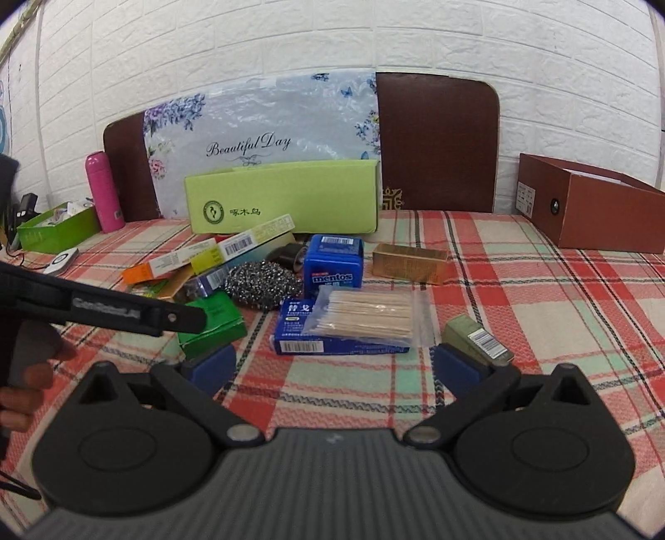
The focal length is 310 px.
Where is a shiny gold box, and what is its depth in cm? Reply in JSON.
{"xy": [410, 264], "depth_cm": 32.3}
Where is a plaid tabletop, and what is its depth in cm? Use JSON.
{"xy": [520, 266], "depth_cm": 33.1}
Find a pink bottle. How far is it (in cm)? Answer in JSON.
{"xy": [102, 191], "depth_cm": 54.7}
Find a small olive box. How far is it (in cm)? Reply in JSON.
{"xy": [478, 337], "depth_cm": 21.4}
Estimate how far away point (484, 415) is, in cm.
6.4
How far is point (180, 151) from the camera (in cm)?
53.9
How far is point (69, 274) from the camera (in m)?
0.40
